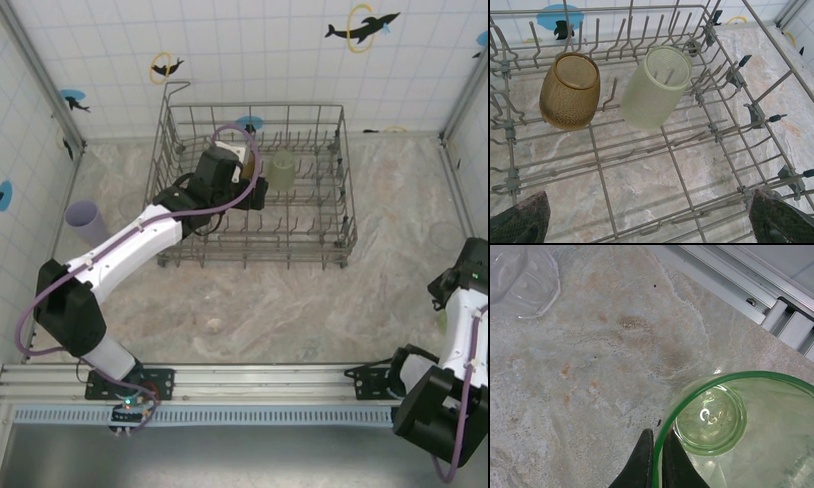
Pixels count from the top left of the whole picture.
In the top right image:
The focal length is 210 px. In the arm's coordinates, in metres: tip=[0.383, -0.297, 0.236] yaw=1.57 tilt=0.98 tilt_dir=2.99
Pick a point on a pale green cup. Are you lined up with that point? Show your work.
Pale green cup: pixel (656, 86)
Going straight down, the gripper lands at: (616, 229)
Gap right in the picture ≈ 0.026 m
Gap up in the picture ≈ 0.135 m
Picture right, in the arm's axes = (cos(yaw), sin(yaw)) = (cos(1.57), sin(1.57)) = (0.001, 1.000)
Picture up, in the arm's axes = (-sin(yaw), cos(yaw)) = (-1.000, 0.001)
Move = gap right × picture right + gap up × picture up = 0.026 × (0.001, 1.000) + 0.135 × (-1.000, 0.001) = (-0.135, 0.026) m
Goal = tip + move = (0.383, -0.297) + (-0.135, 0.026) = (0.248, -0.271) m
Distance to move = √((-0.135)² + 0.026²) = 0.137 m
Lined up (within 0.02 m)? 0.137 ≥ 0.02, so no
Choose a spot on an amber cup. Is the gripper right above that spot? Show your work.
Amber cup: pixel (570, 91)
Going straight down, the gripper lands at: (616, 229)
Gap right in the picture ≈ -0.064 m
Gap up in the picture ≈ 0.124 m
Picture right, in the arm's axes = (cos(yaw), sin(yaw)) = (cos(1.57), sin(1.57)) = (0.001, 1.000)
Picture up, in the arm's axes = (-sin(yaw), cos(yaw)) = (-1.000, 0.001)
Move = gap right × picture right + gap up × picture up = -0.064 × (0.001, 1.000) + 0.124 × (-1.000, 0.001) = (-0.124, -0.064) m
Goal = tip + move = (0.383, -0.297) + (-0.124, -0.064) = (0.259, -0.361) m
Distance to move = √((-0.124)² + (-0.064)²) = 0.140 m
Lined up (within 0.02 m)? 0.140 ≥ 0.02, so no
